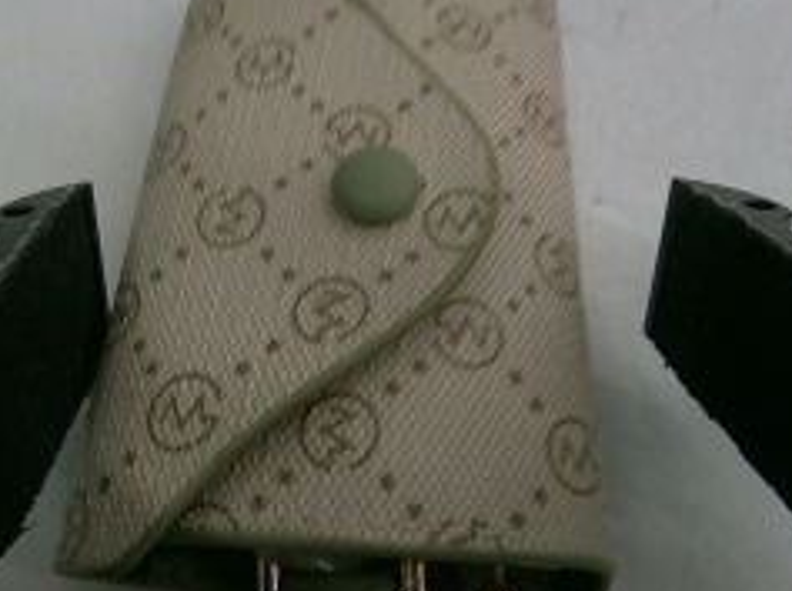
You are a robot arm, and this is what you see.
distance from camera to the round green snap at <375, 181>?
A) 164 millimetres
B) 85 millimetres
B)

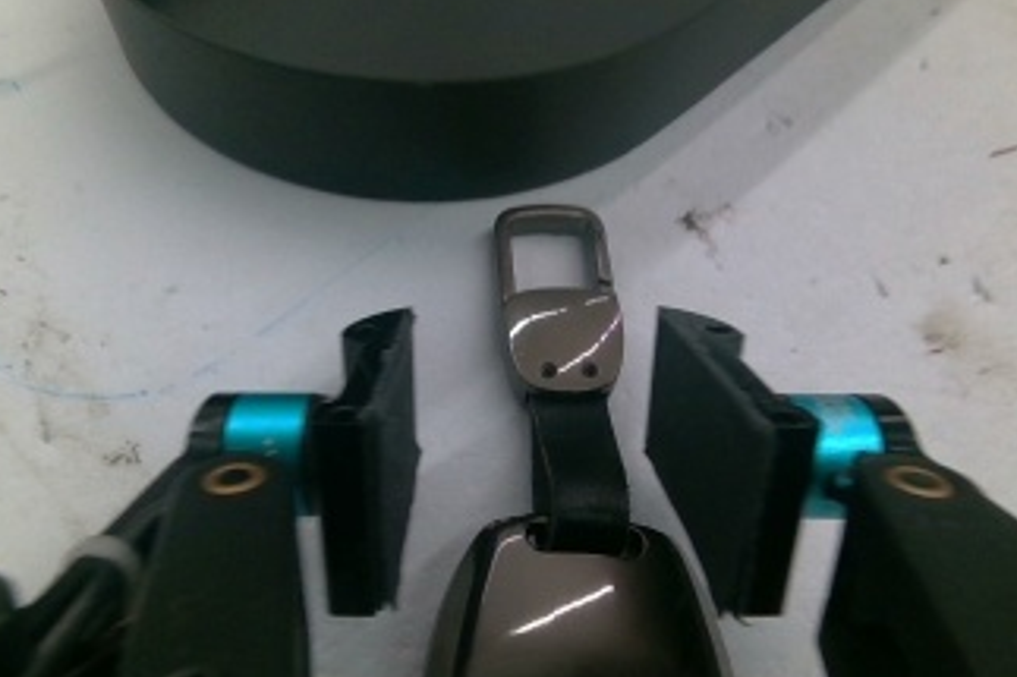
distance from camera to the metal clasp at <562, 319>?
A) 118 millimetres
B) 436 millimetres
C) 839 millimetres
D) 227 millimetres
A)

